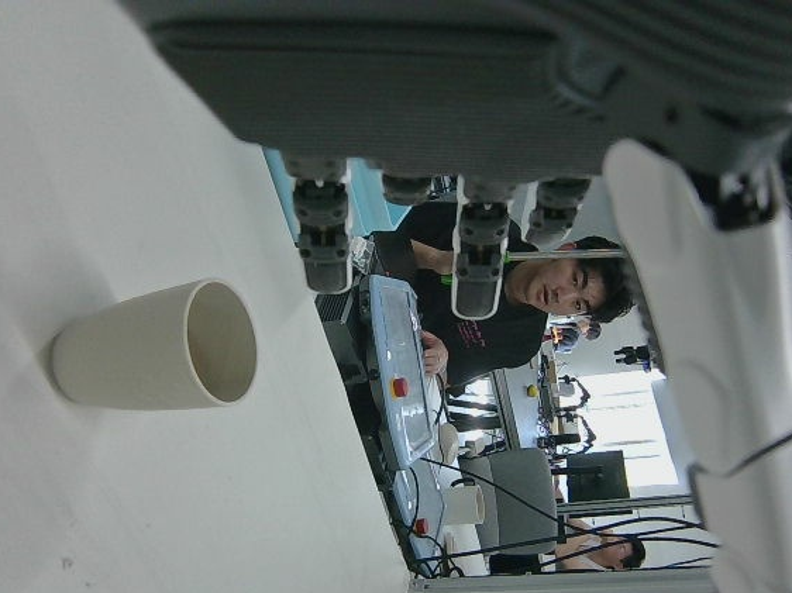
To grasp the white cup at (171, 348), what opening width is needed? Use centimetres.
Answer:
about 6.8cm
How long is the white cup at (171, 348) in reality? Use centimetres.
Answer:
about 11.9cm
